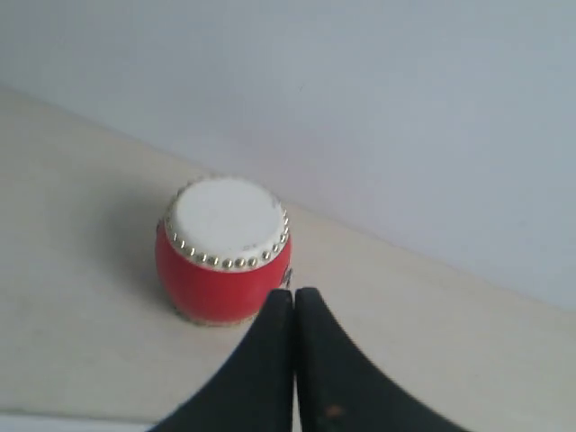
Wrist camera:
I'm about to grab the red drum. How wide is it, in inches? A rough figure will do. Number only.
5
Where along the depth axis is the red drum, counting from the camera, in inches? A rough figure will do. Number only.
16
